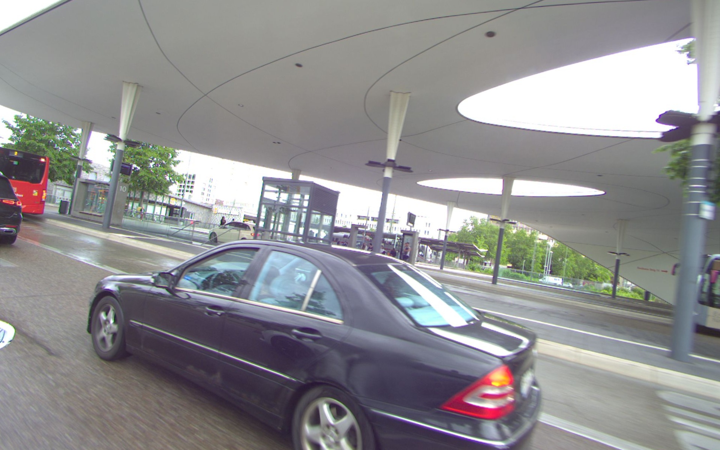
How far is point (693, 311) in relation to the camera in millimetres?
6637

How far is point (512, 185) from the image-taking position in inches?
928

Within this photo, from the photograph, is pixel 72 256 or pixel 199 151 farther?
pixel 199 151

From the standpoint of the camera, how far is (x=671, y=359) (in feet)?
22.1

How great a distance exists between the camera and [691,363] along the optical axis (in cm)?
667

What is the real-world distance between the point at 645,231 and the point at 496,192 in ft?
51.2

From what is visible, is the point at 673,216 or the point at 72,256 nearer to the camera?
the point at 72,256

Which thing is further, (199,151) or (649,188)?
(199,151)

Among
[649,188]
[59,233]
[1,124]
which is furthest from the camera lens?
[1,124]

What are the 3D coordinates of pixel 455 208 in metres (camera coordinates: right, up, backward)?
(9.97, 2.73, -39.40)

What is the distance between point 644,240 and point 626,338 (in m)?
37.2

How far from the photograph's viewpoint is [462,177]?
26.3 meters

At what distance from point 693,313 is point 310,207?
1120cm

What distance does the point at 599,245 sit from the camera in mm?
40547

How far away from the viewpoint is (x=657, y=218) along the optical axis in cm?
2848

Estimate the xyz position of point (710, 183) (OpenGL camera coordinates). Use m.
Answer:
(6.40, 0.91, -6.79)

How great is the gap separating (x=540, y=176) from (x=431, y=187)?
12.0m

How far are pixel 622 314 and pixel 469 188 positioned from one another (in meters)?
18.1

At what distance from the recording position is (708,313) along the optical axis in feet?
44.6

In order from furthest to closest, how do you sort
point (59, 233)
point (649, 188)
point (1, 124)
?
point (1, 124) → point (649, 188) → point (59, 233)

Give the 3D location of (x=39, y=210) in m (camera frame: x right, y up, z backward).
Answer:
(-15.09, 1.12, -17.34)

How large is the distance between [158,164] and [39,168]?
2989cm

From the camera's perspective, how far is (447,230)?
35528 mm
